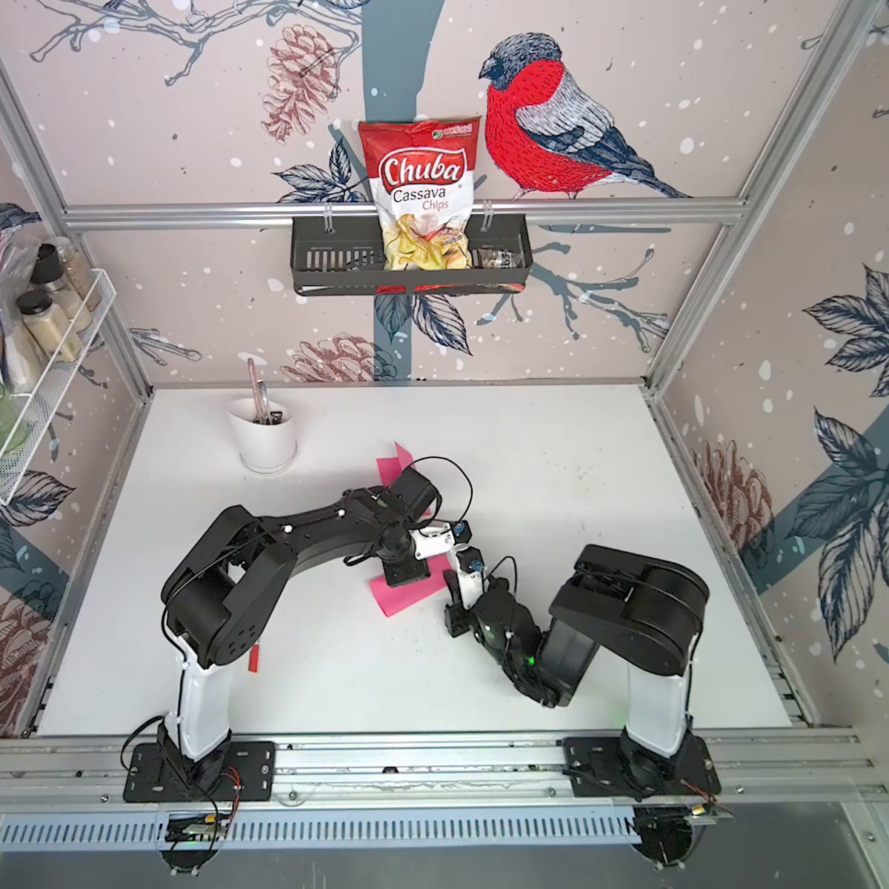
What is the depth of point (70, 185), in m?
0.915
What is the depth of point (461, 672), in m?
0.843
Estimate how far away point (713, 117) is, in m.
0.860
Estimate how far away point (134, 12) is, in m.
0.747
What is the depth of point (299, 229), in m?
0.946
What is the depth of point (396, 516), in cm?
70.8
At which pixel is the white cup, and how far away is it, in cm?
(268, 446), 103.7 cm
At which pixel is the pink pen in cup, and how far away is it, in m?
(258, 394), 1.058 m
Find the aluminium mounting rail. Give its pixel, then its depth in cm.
(152, 774), 74.2 cm
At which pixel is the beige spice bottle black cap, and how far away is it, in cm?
(37, 308), 76.1 cm
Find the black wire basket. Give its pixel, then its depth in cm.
(327, 251), 96.4 cm
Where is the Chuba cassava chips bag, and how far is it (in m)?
(421, 170), 0.812 m
